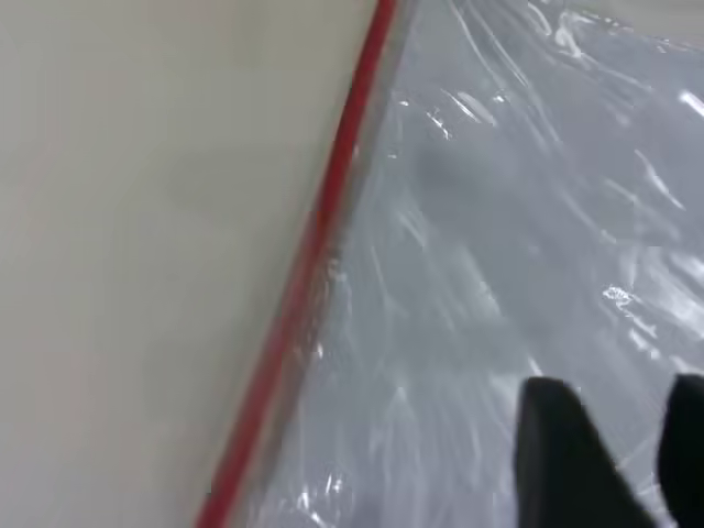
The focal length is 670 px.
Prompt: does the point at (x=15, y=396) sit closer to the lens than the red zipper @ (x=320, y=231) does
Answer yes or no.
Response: yes

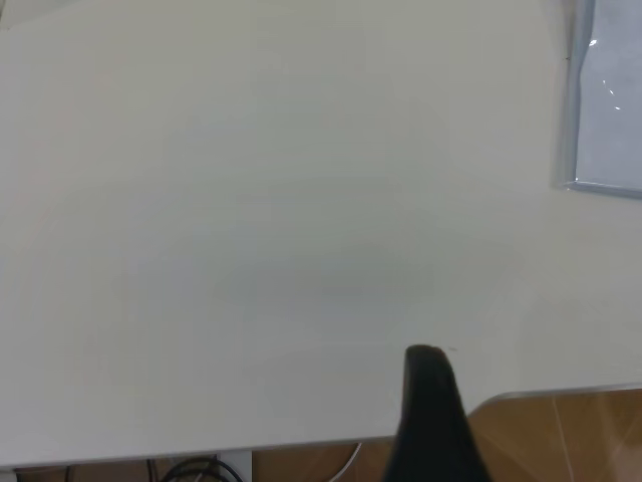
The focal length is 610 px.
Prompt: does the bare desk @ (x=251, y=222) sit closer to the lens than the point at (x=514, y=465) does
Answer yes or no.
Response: yes

